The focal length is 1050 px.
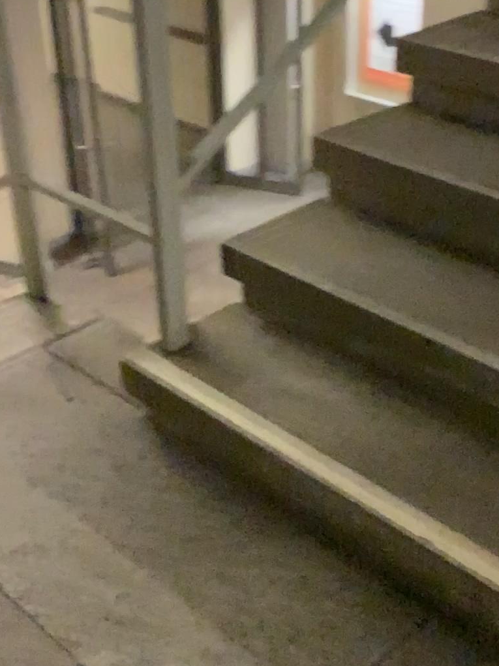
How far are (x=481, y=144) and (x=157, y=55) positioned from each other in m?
0.80

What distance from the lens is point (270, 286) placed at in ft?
7.17

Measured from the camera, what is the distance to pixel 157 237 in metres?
2.04

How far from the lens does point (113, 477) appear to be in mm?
2075

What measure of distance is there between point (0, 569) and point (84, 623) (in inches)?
8.3

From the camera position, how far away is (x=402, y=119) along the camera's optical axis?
245 cm

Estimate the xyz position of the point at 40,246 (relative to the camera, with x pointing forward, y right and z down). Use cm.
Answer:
(255, -50, -21)

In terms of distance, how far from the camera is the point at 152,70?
1.86 metres

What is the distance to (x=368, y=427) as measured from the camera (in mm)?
1918

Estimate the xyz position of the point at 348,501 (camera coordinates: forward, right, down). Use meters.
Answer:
(1.77, 0.17, 0.28)

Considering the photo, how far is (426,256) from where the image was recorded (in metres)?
2.17

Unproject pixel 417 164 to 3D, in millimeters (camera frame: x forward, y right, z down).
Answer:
(2168, 350, -354)

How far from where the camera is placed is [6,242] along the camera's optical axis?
10.2 feet

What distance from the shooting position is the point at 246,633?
5.64 ft
